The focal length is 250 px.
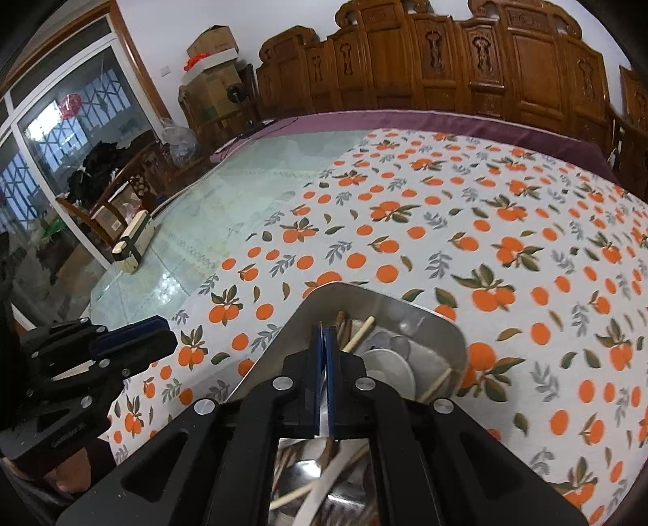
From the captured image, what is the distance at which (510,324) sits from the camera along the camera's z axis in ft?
0.547

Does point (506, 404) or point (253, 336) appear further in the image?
point (253, 336)

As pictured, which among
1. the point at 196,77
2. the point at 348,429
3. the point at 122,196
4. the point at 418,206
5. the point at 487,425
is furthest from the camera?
the point at 196,77

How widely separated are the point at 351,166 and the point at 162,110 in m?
2.034

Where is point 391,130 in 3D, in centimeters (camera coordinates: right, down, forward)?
(15.8, -32.5, 48.7)

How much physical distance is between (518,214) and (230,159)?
2.711 ft

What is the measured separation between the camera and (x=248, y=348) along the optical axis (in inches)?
9.34

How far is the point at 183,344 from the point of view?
0.268 meters

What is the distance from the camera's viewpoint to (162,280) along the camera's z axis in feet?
1.284

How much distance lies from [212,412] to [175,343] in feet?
0.300

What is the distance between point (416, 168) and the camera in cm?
36.1

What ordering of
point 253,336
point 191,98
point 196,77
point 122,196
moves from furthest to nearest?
point 191,98
point 196,77
point 122,196
point 253,336

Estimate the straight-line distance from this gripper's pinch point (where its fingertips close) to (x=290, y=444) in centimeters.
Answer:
10.5

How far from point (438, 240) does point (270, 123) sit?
1.589 metres

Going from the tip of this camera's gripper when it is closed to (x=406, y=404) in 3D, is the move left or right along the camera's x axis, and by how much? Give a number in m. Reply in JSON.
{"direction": "right", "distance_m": 0.027}

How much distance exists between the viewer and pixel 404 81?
863mm

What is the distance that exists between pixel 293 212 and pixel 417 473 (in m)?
0.369

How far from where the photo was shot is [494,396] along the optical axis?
13.8 cm

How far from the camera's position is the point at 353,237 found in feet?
0.970

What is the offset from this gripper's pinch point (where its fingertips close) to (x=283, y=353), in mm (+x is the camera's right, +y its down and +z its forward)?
(-31, 24, 51)

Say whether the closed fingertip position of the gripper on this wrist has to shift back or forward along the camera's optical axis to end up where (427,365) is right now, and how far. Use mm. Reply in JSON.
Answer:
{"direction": "forward", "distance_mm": 42}

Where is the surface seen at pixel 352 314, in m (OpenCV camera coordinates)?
(0.025, 0.035, 0.210)

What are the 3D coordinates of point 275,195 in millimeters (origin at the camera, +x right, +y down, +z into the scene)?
(-87, -144, 441)

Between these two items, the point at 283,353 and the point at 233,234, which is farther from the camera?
the point at 233,234

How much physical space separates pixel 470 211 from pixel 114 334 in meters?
0.366

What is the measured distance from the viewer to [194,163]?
148.4 cm

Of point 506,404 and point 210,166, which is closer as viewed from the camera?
point 506,404
